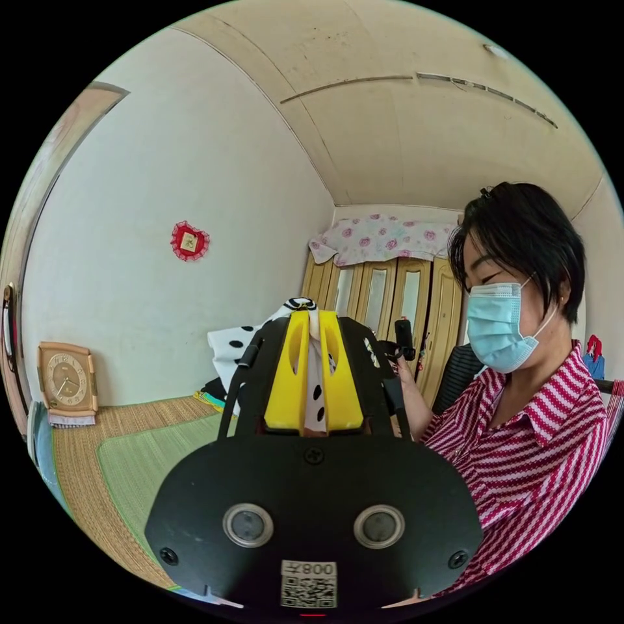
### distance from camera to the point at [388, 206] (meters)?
Approximately 2.467 meters.

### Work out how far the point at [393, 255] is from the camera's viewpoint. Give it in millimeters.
Approximately 1759 millimeters.

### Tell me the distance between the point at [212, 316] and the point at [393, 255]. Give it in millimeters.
Approximately 1824 millimeters.

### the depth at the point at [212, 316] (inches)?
Approximately 51.7 inches.

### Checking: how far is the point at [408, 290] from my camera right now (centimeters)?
Approximately 176.6 centimeters.

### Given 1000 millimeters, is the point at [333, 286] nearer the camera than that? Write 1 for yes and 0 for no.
0

